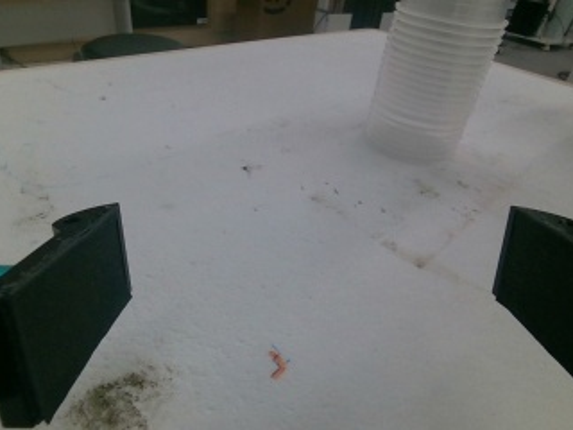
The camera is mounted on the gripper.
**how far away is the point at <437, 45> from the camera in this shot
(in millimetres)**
Somewhere near 238 mm.

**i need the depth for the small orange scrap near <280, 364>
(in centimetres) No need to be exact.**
Close to 14 cm.

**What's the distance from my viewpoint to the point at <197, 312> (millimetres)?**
156 mm, roughly.

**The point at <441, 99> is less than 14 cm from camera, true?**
No

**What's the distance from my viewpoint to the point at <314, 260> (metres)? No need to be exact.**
About 0.19 m.

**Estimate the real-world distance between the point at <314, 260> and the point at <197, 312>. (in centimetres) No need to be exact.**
Roughly 6 cm in a straight line.

